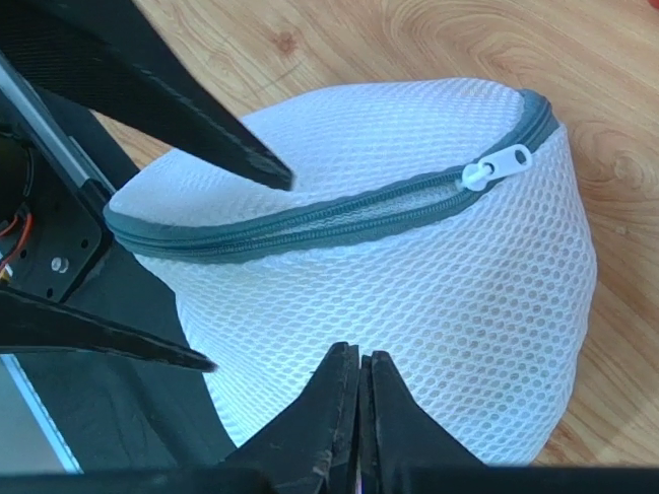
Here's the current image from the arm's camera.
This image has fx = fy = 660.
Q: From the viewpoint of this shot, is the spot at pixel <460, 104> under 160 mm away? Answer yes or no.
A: No
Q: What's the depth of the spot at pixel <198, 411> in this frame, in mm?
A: 352 mm
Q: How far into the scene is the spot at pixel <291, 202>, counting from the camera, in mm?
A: 188 mm
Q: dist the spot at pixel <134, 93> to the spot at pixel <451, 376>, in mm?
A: 113 mm
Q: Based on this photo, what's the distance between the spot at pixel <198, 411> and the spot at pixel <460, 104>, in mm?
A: 224 mm
